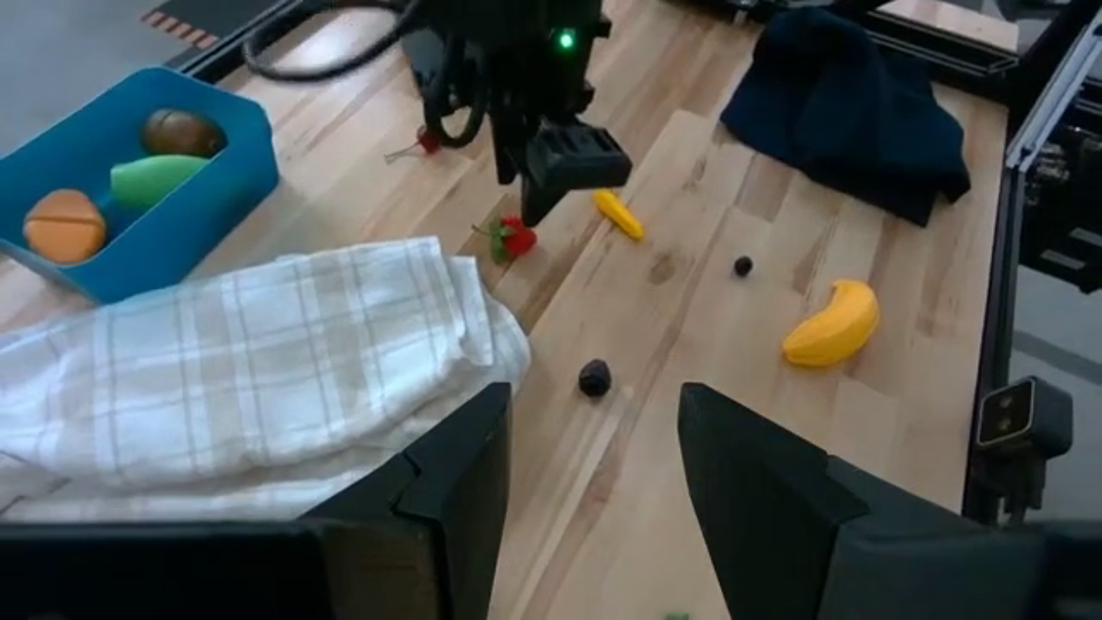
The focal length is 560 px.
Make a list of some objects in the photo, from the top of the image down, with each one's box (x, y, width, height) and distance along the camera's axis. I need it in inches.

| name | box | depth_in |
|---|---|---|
| dark blue cloth | [721, 9, 248, 217] | 21.4 |
| blue plastic bin | [0, 67, 279, 236] | 15.2 |
| brown toy kiwi | [143, 108, 84, 50] | 17.5 |
| green toy vegetable | [110, 155, 98, 55] | 16.4 |
| orange toy bread | [24, 189, 81, 75] | 15.7 |
| white plaid cloth | [0, 238, 530, 284] | 14.2 |
| yellow toy banana | [782, 279, 98, 88] | 16.0 |

